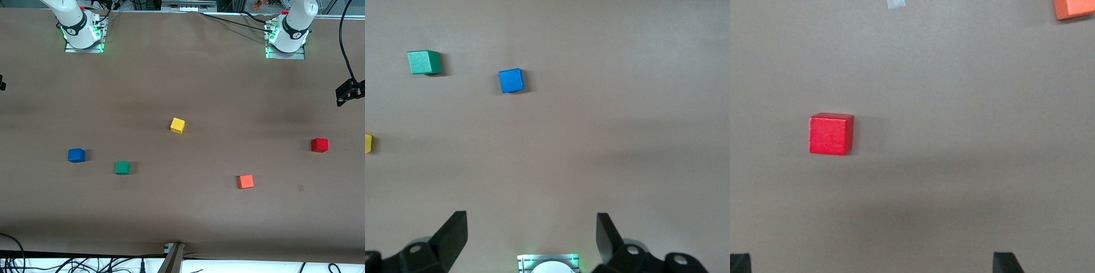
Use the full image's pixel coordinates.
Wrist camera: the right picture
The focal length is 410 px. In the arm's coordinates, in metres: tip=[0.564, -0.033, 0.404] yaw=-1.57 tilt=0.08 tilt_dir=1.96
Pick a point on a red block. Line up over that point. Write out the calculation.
Red block: at (830, 133)
Where the gripper would land: (914, 117)
Error right in the image ≈ -0.106 m
Error up in the image ≈ -0.013 m
Image right, in the arm's axes = (cos(yaw), sin(yaw)) = (cos(-1.57), sin(-1.57)) = (0.001, -1.000)
Image up, in the arm's axes = (-sin(yaw), cos(yaw)) = (1.000, 0.001)
Move = error right × image right + error up × image up = -0.106 × (0.001, -1.000) + (-0.013) × (1.000, 0.001) = (-0.013, 0.106) m
New position = tip + move = (0.564, -0.033) + (-0.013, 0.106) = (0.551, 0.073) m
Distance to move = √((-0.013)² + 0.106²) = 0.107 m
Lined up before moving (within 0.02 m)? 0.107 ≥ 0.02, so no
